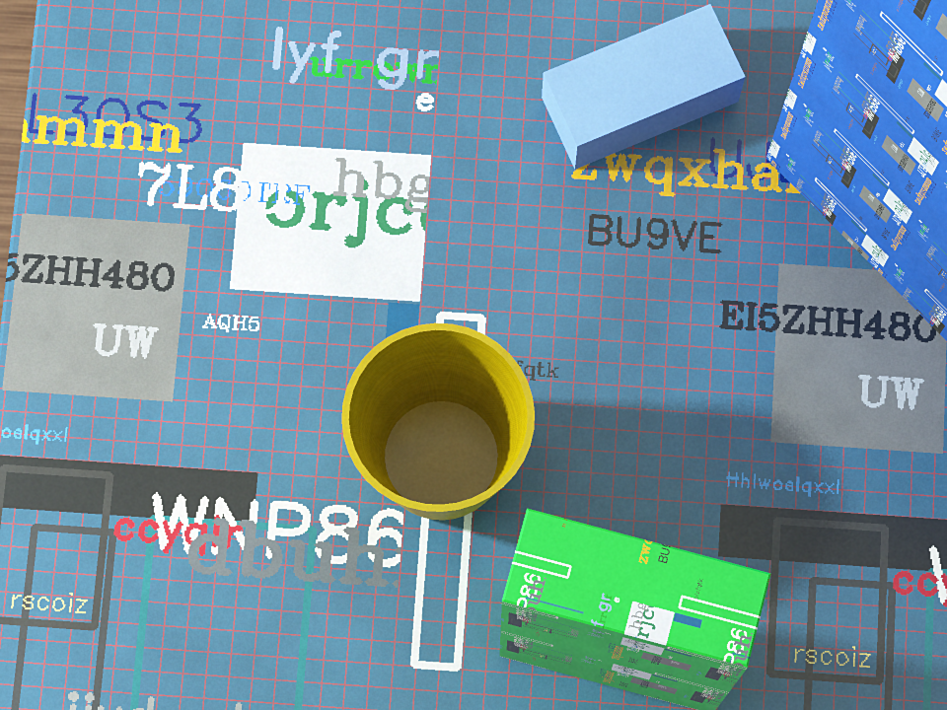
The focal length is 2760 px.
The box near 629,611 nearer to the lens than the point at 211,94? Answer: Yes.
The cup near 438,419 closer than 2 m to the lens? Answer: Yes.
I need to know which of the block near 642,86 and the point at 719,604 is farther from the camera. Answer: block near 642,86
